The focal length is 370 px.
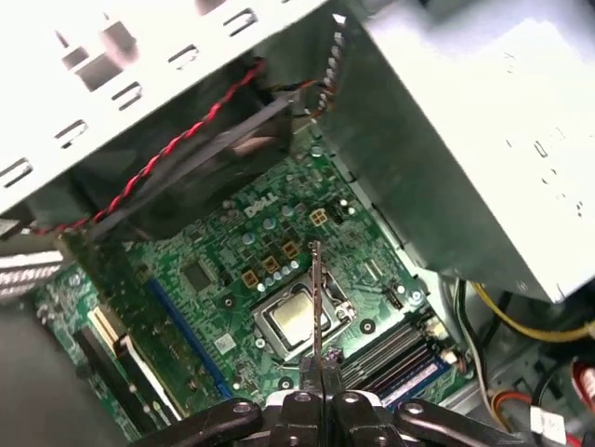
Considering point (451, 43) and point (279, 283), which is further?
point (279, 283)

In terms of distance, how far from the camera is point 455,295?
274 millimetres

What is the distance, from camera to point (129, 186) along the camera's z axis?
127 mm

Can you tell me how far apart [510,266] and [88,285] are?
0.897 ft

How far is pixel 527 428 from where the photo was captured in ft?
0.811

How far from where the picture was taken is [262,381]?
274 millimetres

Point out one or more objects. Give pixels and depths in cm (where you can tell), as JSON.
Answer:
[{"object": "processor", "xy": [295, 318], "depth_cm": 27.0}, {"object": "stick", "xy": [317, 288]}]

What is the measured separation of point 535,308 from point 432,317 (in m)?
0.092

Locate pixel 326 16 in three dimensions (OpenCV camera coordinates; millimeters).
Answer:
(13, -90, 155)

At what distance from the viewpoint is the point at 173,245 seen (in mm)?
275

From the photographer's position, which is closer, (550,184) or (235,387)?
(550,184)

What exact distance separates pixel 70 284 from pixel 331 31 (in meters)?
0.249

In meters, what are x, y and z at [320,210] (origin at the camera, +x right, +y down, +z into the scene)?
(0.018, -0.013, 0.277)

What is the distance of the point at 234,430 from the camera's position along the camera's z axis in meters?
0.094

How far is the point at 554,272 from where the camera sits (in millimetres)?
138

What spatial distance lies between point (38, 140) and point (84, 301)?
0.190 meters

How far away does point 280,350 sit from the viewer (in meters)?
0.270

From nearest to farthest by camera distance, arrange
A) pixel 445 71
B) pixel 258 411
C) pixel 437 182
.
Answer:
1. pixel 258 411
2. pixel 445 71
3. pixel 437 182
